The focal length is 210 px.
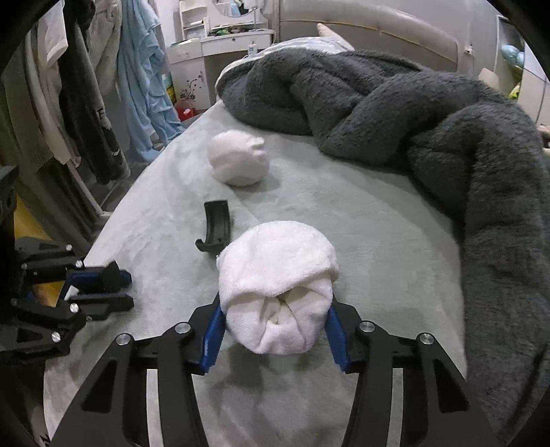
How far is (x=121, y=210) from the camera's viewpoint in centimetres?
21.5

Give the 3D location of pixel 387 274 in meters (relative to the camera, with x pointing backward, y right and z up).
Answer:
(-0.147, 0.089, -0.034)

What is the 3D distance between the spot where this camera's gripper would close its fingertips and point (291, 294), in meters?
0.036

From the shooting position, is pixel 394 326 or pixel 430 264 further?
pixel 430 264

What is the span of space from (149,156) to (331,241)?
1.169m

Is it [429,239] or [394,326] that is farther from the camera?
[429,239]

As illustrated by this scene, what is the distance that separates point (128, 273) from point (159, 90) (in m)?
1.215

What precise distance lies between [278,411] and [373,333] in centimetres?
7.8

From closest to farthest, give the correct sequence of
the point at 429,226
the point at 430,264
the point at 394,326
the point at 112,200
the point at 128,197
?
the point at 394,326, the point at 430,264, the point at 429,226, the point at 128,197, the point at 112,200

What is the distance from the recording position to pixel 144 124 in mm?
852

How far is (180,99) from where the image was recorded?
1.304m

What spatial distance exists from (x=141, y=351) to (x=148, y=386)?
70 millimetres

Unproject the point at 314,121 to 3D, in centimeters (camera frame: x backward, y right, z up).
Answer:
(-24.7, 5.2, 14.5)

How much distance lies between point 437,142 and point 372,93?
0.315ft

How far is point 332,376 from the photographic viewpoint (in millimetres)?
104

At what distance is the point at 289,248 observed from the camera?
0.103 metres

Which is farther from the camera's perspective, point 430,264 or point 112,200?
point 112,200

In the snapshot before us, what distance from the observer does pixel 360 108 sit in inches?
7.89

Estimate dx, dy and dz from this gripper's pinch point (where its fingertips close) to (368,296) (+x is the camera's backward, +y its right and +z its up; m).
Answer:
(-0.008, 0.067, -0.011)

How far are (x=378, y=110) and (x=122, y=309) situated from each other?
298mm

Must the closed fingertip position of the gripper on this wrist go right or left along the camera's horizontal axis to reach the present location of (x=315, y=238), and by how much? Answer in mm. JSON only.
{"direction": "right", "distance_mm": 20}

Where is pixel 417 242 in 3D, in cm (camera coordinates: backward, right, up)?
(-16.5, 13.3, -1.0)

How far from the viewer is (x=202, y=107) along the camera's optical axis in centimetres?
138.6

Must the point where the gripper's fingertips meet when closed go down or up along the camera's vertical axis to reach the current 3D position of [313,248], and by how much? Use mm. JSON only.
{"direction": "up", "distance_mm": 28}

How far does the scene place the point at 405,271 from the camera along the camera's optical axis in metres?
0.148

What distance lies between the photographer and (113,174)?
51.2 centimetres

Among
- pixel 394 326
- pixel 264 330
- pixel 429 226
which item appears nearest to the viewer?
pixel 264 330
